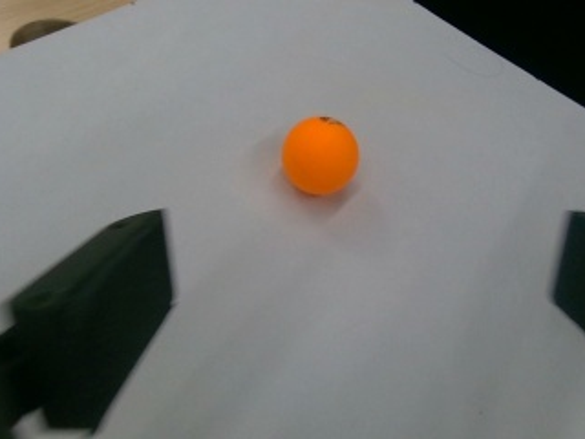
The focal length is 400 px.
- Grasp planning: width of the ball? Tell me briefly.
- The span of the ball from edge to edge is 1.6 in.
